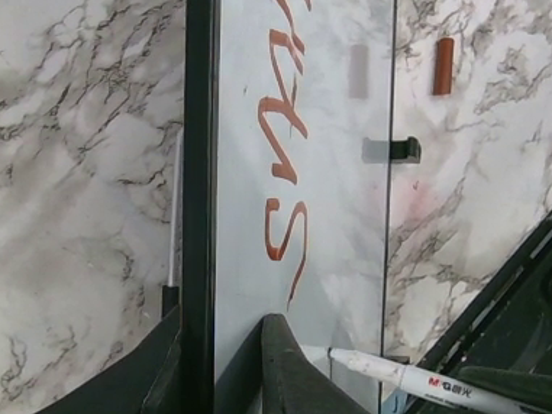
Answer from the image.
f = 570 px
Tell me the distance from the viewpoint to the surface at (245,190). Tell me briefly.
The estimated depth of the surface at (245,190) from the camera is 12.9cm.
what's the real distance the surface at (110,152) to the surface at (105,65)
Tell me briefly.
As the crow flies, the surface at (110,152) to the surface at (105,65) is 4.9cm.
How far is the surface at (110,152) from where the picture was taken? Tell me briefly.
The camera is separated from the surface at (110,152) by 32.6cm.
